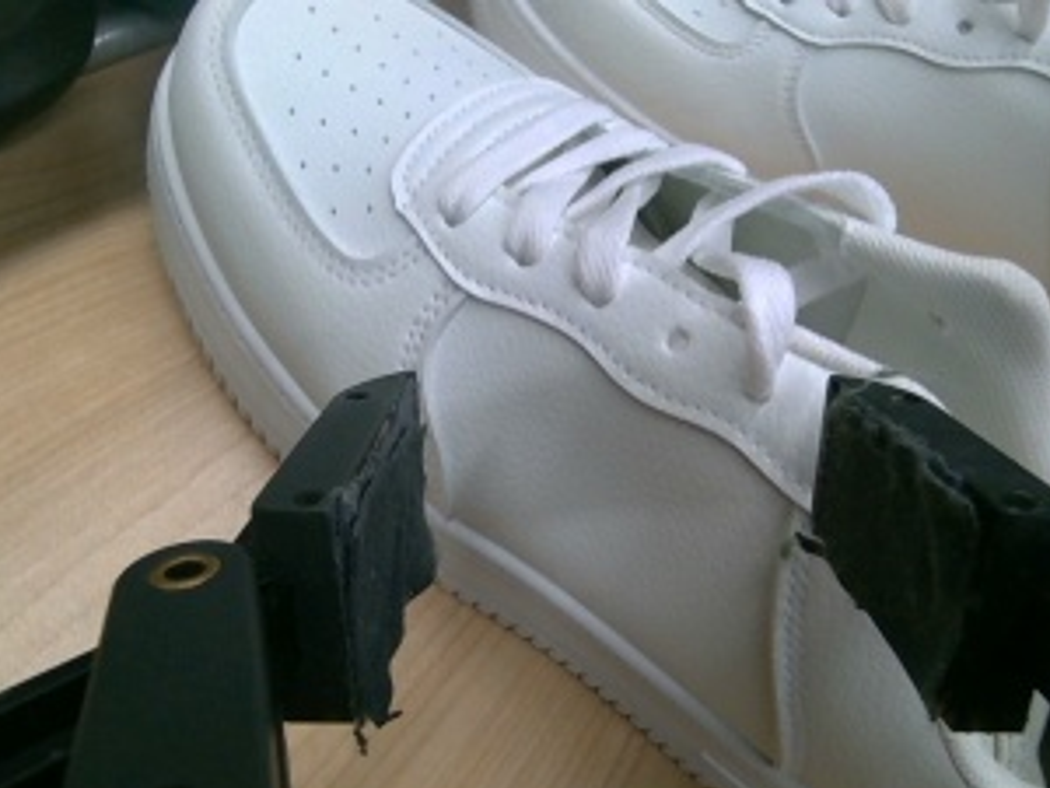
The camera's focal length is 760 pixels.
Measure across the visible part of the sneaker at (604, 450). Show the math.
Actual span ~ 10.6 cm
Edges: (504, 618), (765, 183)
Apparent span = sqrt((765 - 504)**2 + (618 - 183)**2) = 507 px
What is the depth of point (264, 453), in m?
0.179
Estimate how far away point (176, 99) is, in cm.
16.2
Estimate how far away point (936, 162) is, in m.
0.232
